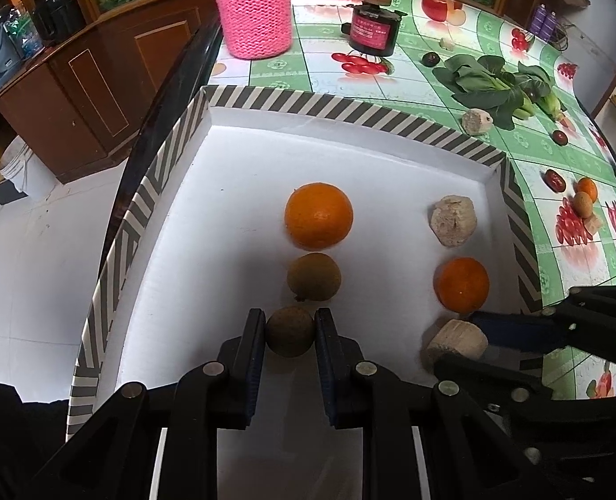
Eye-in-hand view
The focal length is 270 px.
- From the camera, how far is the spot at (x=188, y=379)? No need to be exact.
- 71 mm
- What distance is the spot at (x=491, y=359) from the camera at? No need to be exact.
- 130 mm
- Camera distance of the spot at (x=335, y=381)? No need to be exact.
- 77 mm
